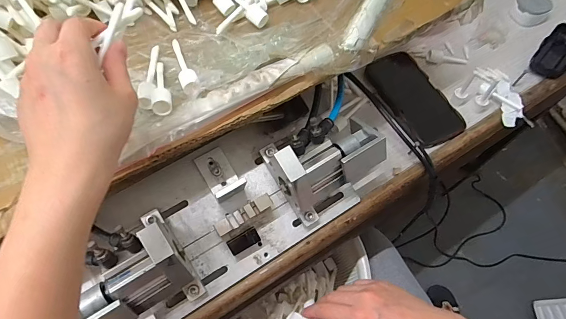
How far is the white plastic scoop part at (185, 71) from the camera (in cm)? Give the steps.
Endpoints: (172, 40), (195, 93)
True span ≈ 6.1 cm
Apparent span = √((195 - 172)² + (93 - 40)²) = 58 px
Focal length ≈ 340 px
Depth = focal length × true span / apparent span = 340 × 6.1 / 58 = 35.8 cm
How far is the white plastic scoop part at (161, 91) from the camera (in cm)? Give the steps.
Endpoints: (162, 62), (162, 116)
True span ≈ 5.4 cm
Apparent span = 116 - 62 = 54 px
Depth = focal length × true span / apparent span = 340 × 5.4 / 54 = 34.0 cm
